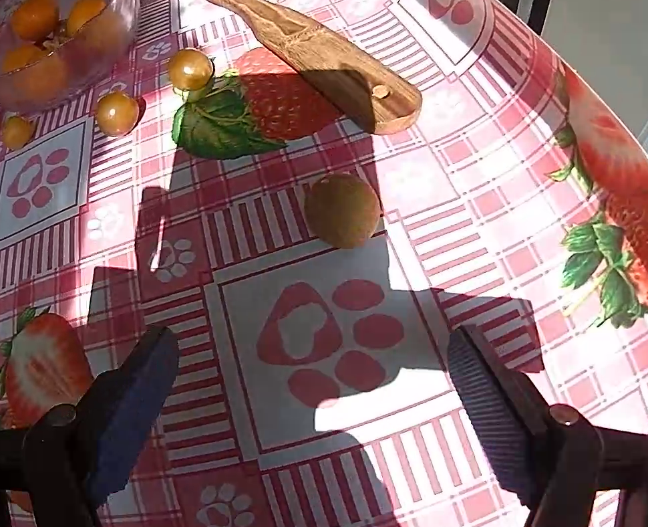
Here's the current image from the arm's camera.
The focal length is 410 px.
Depth of pixel <220, 436> from the viewer? A rough figure will do. Spell it out.
Five inches.
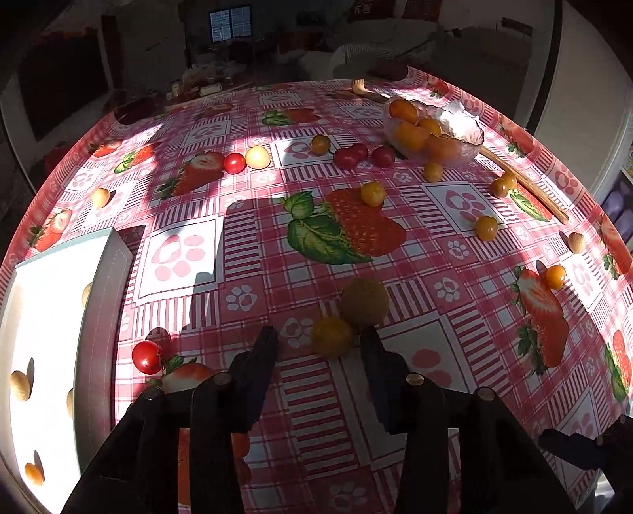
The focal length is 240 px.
Depth of pixel <485, 237> from the viewer? A rough figure will do. Spell it out.
Six inches.
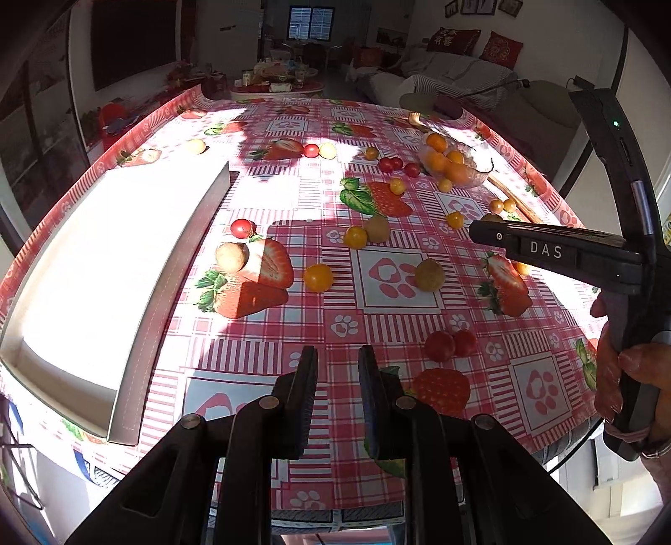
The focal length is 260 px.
Depth of pixel <408, 94> from the viewer? A rough figure will do. Spell it out.
Forty-six inches.
